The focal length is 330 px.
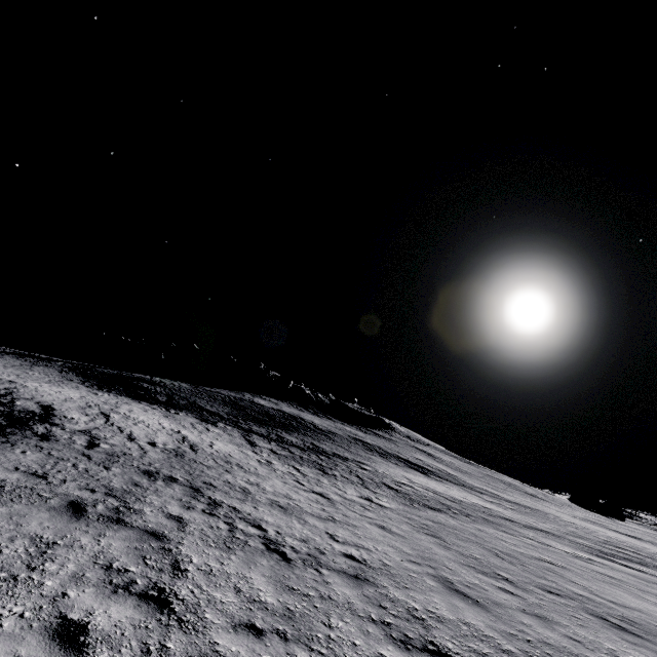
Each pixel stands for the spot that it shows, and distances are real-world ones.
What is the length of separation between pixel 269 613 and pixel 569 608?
26.6ft

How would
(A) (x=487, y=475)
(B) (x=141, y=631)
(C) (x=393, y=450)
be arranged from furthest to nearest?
1. (A) (x=487, y=475)
2. (C) (x=393, y=450)
3. (B) (x=141, y=631)

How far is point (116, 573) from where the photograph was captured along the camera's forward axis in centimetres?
473

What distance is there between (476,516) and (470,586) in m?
13.9

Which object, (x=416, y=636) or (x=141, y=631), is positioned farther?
(x=416, y=636)

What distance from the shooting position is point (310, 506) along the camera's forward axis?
11.8 m

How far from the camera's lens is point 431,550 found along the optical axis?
10.1 metres

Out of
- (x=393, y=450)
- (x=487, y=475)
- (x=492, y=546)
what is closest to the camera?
(x=492, y=546)

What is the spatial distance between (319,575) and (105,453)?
9.65 m

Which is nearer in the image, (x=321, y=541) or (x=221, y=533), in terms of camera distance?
(x=221, y=533)

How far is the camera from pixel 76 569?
4.59 m

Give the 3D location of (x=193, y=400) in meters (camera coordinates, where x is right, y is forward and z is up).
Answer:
(-15.13, 36.81, -8.11)

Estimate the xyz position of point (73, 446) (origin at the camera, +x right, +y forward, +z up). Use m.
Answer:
(-9.14, 11.77, -4.21)

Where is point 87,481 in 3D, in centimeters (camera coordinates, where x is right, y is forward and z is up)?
(-610, 832, -389)

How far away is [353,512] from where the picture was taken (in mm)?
12617

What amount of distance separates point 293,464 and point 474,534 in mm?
10713

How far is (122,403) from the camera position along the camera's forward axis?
25047 millimetres

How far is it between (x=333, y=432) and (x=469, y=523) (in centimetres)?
2737

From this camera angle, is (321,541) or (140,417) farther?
(140,417)

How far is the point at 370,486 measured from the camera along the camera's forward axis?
2002 cm

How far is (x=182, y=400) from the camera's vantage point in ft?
116

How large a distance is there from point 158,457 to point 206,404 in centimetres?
2462

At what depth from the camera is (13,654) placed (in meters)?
3.06
